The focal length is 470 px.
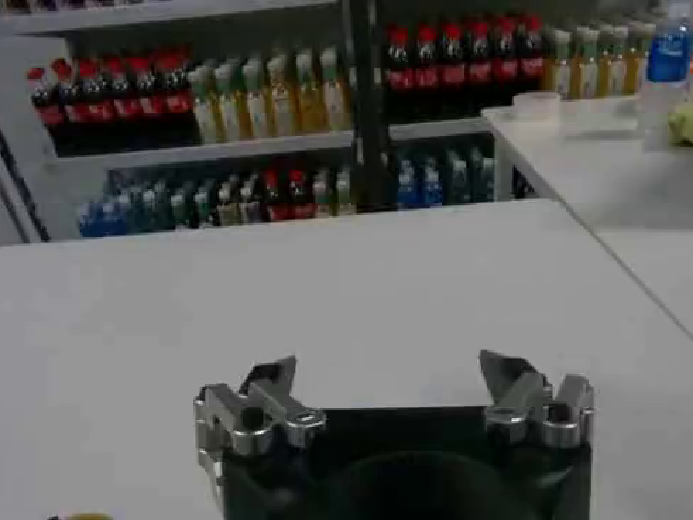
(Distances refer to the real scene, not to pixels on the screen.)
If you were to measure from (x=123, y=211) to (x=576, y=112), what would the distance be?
4.118 ft

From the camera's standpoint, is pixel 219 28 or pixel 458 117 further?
pixel 219 28

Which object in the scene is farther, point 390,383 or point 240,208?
point 240,208

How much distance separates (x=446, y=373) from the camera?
0.349m

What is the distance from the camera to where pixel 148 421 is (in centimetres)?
33.9

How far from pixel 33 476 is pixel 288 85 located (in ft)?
3.771

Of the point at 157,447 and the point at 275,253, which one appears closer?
the point at 157,447

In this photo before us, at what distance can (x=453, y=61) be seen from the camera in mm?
1241

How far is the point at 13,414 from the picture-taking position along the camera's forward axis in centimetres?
35.9

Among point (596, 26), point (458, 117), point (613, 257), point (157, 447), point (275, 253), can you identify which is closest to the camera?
point (157, 447)

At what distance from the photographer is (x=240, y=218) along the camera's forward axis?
1.424 meters

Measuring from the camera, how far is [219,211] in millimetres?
1391

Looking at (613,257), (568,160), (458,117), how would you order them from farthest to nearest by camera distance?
(458,117), (568,160), (613,257)

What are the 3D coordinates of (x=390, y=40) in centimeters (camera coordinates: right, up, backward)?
(11.9, 58.7, -125.6)

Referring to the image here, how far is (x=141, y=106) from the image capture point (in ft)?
4.278

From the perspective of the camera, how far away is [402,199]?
1.374 metres

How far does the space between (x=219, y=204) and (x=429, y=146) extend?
2.211 ft

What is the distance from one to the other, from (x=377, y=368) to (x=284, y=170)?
118.5 cm

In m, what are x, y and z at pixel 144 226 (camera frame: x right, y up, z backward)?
(-0.601, 0.098, -1.442)

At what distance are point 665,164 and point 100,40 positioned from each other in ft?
5.159

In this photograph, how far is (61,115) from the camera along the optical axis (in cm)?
131.3

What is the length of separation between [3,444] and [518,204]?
0.590 meters

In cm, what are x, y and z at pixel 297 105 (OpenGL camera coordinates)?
(-13.3, 42.3, -130.2)
